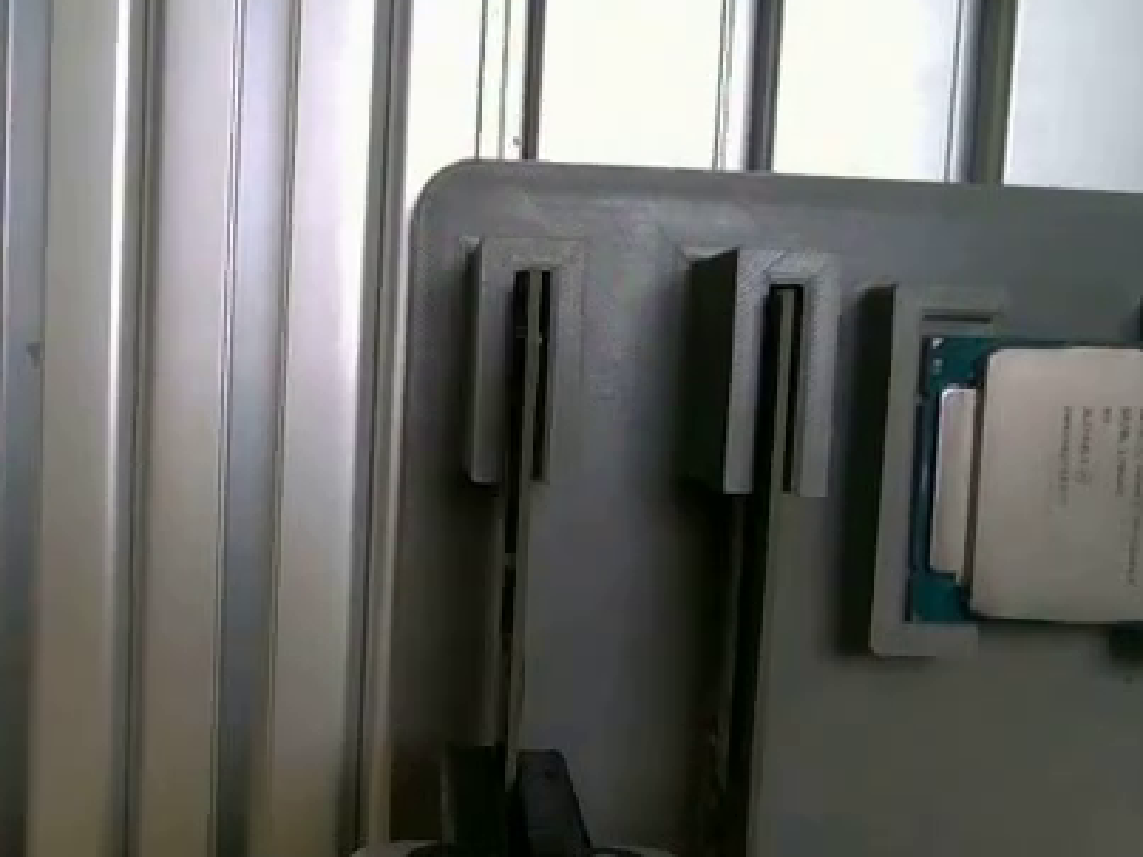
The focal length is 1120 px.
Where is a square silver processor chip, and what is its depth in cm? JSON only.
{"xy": [1099, 466], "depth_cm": 16.9}
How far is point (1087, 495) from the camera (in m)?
0.170
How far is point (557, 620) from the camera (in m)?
0.183
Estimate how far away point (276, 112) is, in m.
0.186
